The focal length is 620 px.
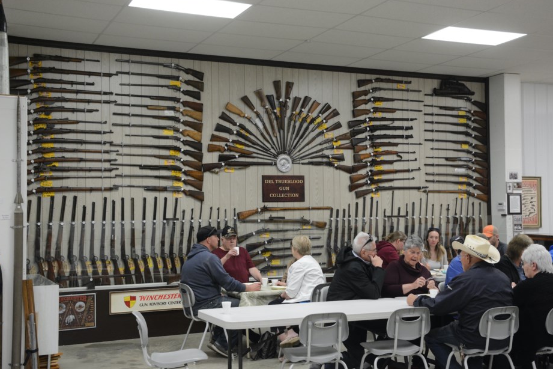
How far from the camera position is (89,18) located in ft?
23.0

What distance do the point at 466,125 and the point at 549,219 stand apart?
248 cm

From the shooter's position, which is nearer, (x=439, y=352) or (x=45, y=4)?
(x=439, y=352)

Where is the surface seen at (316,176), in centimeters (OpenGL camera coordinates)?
(60, 12, -942)

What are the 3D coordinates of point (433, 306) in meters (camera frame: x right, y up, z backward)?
(1.24, -0.96, -4.92)

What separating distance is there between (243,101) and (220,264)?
3.14 m

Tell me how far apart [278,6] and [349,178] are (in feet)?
11.9

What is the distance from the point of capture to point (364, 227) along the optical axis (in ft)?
31.3

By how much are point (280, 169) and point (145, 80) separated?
7.56ft

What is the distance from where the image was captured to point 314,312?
196 inches

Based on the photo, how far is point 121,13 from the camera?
6886 mm

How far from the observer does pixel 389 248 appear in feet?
23.7

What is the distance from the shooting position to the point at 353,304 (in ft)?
17.6

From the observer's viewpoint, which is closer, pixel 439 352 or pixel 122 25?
pixel 439 352

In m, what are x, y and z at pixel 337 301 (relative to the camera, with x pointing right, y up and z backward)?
(0.55, -1.05, -5.56)

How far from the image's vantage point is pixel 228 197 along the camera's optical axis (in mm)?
8802

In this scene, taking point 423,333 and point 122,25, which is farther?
point 122,25

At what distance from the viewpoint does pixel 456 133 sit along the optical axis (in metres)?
10.5

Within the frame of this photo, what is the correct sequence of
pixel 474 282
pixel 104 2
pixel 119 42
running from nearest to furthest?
pixel 474 282
pixel 104 2
pixel 119 42

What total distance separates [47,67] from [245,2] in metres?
2.84

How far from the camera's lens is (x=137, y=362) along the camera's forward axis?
6.54 meters

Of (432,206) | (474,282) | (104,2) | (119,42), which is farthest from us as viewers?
(432,206)

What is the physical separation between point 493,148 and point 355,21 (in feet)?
14.5
